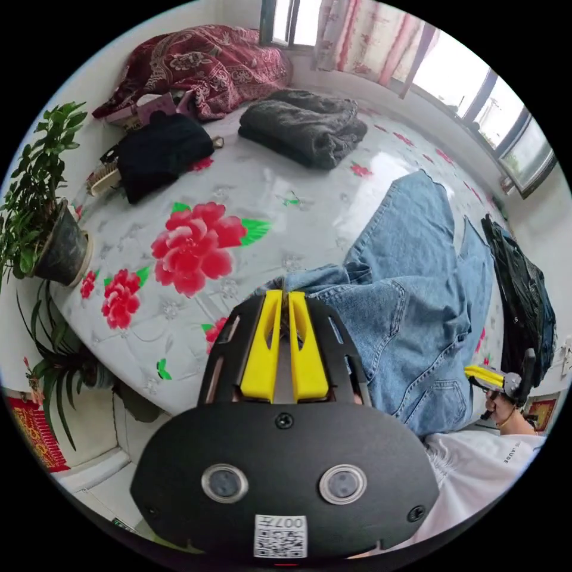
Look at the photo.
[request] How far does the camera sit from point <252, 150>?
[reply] 39.7 centimeters
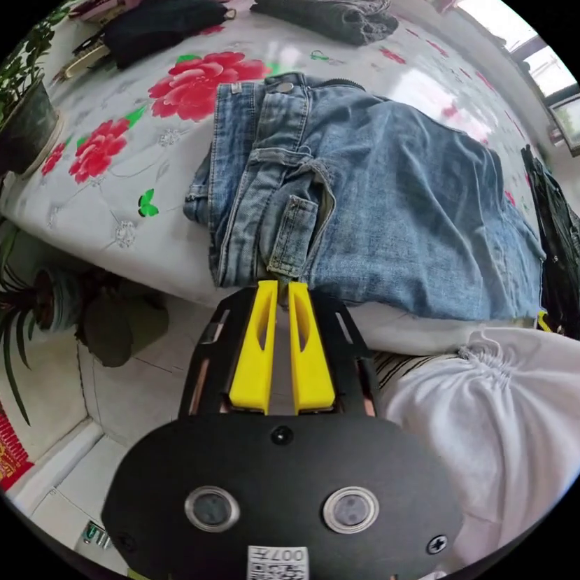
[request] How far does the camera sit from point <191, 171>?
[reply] 19.6 centimeters
